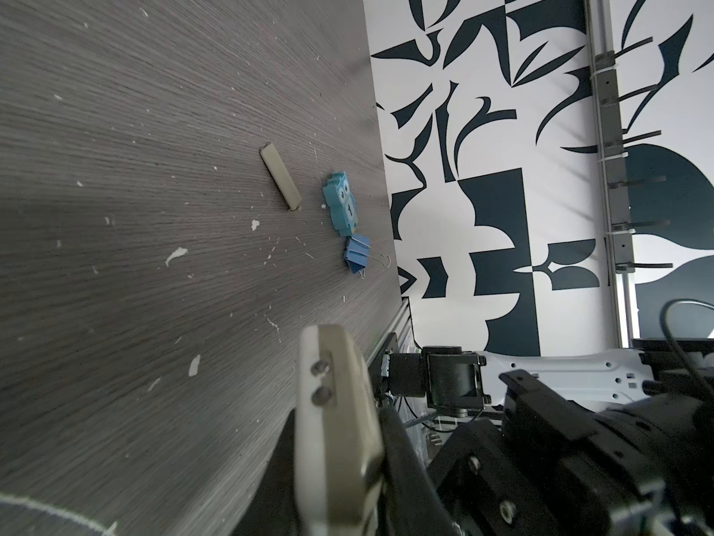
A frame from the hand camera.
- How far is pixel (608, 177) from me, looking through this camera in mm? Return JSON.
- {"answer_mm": 615}
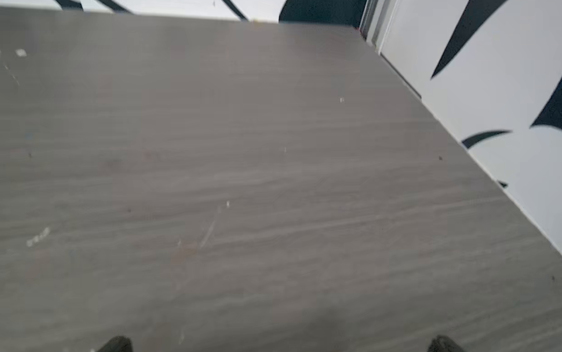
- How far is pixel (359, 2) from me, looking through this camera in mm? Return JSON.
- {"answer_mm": 479}
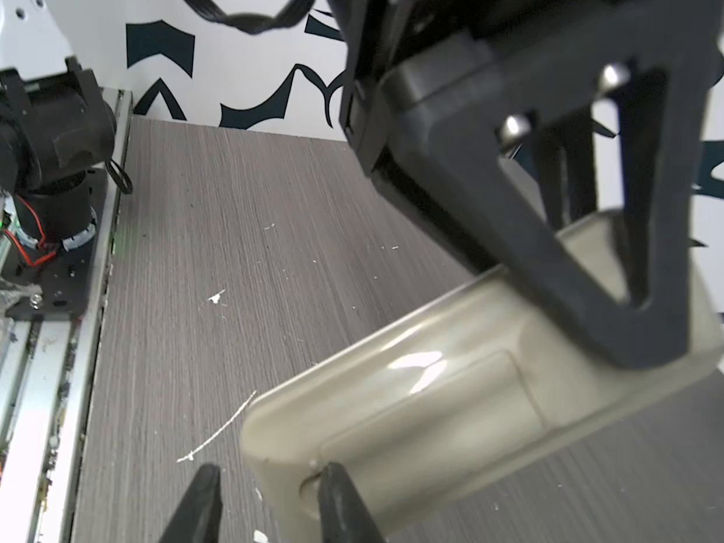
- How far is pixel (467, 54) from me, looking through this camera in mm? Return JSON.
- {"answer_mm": 91}
